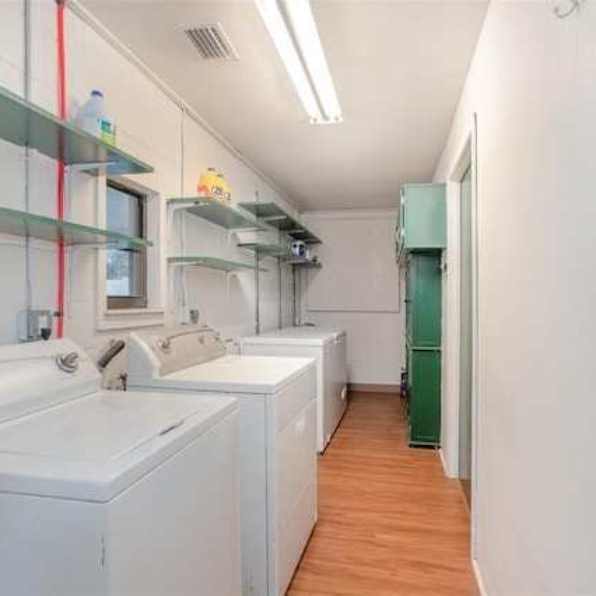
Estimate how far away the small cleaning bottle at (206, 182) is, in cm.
262.5
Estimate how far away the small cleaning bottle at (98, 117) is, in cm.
160.8
